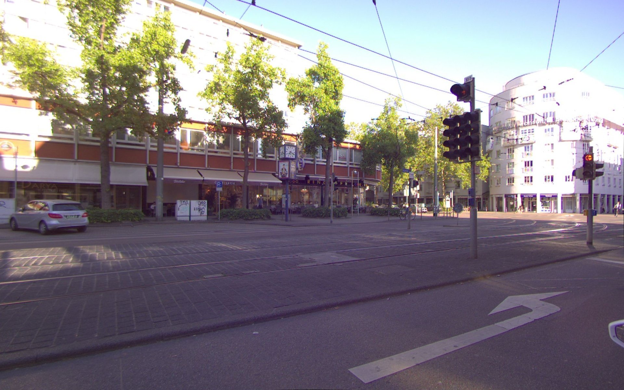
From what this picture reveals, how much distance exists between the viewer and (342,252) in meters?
8.35

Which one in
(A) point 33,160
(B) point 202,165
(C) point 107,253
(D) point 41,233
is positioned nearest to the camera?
(C) point 107,253

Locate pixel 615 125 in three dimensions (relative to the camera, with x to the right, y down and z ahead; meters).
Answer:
(59.64, -13.68, 63.44)

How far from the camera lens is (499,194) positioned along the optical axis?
240 ft

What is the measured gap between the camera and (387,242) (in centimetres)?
1044

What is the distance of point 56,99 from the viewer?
1864 cm

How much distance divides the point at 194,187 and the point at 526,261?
26716 millimetres

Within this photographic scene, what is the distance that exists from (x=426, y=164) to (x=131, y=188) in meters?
59.7

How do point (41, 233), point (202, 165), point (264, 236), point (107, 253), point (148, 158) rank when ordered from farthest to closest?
point (202, 165) → point (148, 158) → point (41, 233) → point (264, 236) → point (107, 253)

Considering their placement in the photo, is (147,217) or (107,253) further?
(147,217)

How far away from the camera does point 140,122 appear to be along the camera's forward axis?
19.7 meters

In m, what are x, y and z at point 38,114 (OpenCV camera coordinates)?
(-18.61, -5.36, 21.56)

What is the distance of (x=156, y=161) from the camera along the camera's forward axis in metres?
21.8

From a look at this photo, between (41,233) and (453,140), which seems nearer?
(453,140)

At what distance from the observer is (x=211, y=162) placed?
2784 centimetres

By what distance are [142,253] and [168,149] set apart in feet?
65.7

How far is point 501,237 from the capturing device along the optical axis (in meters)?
11.8

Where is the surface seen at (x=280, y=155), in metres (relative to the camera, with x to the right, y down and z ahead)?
(-2.49, -2.93, 23.49)

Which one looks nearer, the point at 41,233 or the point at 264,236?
the point at 264,236

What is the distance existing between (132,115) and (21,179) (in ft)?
34.3

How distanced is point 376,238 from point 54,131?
28939 mm

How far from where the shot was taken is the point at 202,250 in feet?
27.6

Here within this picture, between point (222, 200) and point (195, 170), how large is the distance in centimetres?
540
